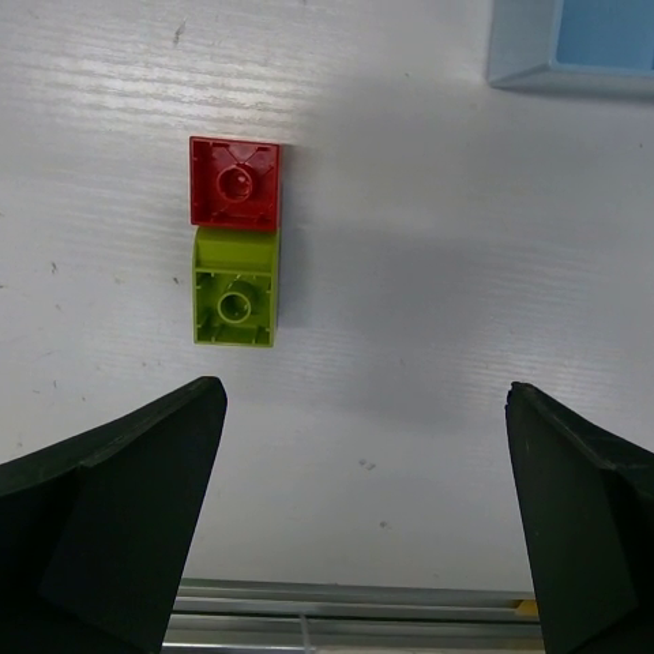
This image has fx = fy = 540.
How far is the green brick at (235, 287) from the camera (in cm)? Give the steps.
Real size ~ 4.5 cm
Opposite edges: (233, 344), (237, 231)
Size in the image = sqrt((237 - 233)**2 + (344 - 231)**2) = 113 px
Depth = focal length * real size / size in the image = 540 * 4.5 / 113 = 21.5 cm
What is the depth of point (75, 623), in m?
0.08
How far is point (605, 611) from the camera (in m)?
0.08
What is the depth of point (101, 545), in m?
0.09
